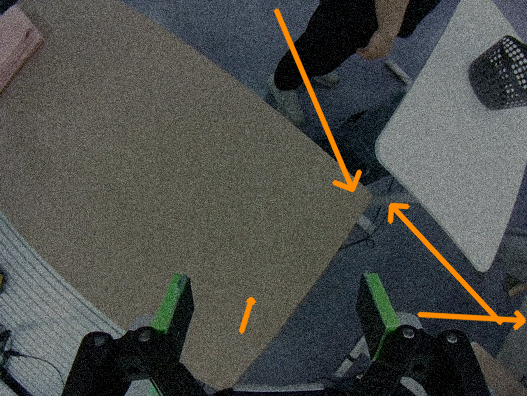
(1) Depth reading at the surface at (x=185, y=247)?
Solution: 611 millimetres
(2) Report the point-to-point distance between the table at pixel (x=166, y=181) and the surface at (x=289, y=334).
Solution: 1317 millimetres
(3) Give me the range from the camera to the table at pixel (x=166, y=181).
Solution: 608 millimetres
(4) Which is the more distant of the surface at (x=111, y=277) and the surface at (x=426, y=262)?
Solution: the surface at (x=426, y=262)
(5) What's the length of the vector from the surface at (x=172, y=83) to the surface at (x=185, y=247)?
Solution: 366 millimetres
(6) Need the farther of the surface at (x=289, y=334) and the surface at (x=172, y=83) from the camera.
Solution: the surface at (x=289, y=334)
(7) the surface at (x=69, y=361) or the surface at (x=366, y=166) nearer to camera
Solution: the surface at (x=69, y=361)
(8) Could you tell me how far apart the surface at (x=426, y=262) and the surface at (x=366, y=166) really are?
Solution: 968 millimetres
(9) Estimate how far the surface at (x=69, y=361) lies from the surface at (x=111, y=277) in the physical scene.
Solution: 404 millimetres
